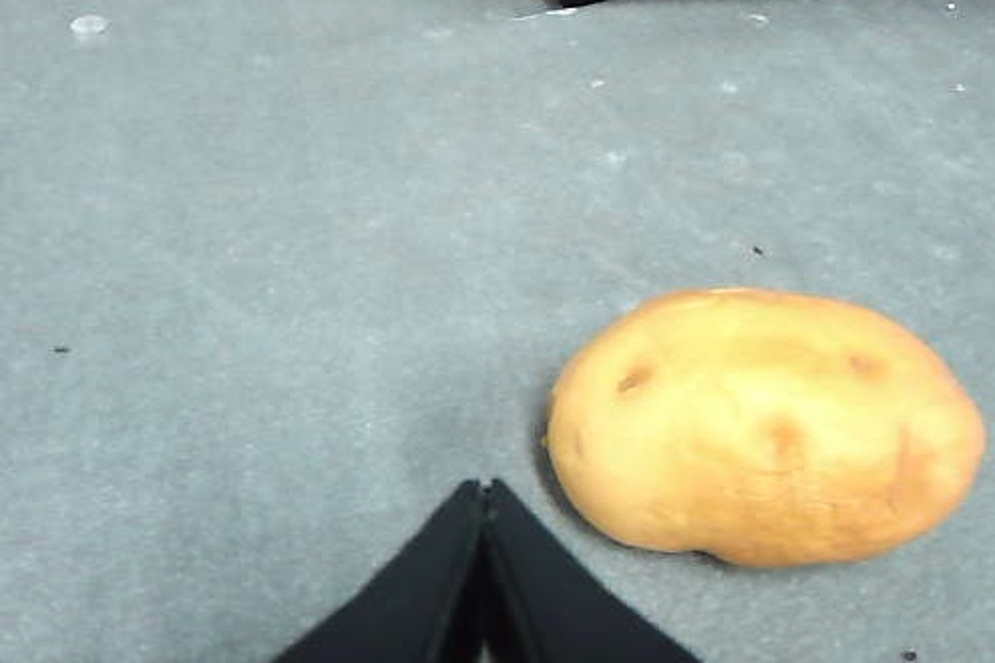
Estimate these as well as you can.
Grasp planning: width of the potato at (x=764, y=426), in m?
0.063 metres
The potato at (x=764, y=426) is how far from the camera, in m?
0.188 metres
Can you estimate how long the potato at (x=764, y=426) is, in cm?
9.3 centimetres
